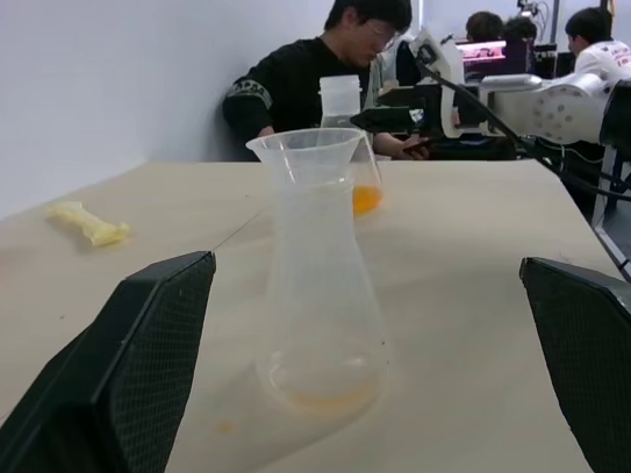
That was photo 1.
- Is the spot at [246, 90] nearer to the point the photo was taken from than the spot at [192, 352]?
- Nope
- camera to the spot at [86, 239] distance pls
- Approximately 544 millimeters
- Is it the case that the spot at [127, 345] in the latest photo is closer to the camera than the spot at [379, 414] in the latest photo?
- Yep
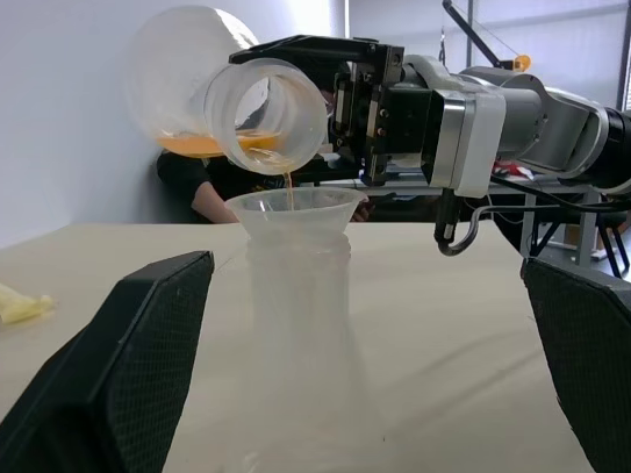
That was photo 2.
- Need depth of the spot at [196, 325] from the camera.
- Approximately 90 millimeters
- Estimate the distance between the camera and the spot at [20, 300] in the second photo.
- Approximately 485 millimeters
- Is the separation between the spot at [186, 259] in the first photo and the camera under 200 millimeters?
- Yep
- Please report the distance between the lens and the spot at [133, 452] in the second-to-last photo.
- Approximately 63 millimeters
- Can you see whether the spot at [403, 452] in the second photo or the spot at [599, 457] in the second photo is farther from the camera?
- The spot at [403, 452] in the second photo
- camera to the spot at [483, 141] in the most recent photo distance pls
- Approximately 219 millimeters
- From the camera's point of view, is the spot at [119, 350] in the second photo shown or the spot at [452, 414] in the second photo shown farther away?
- The spot at [452, 414] in the second photo shown
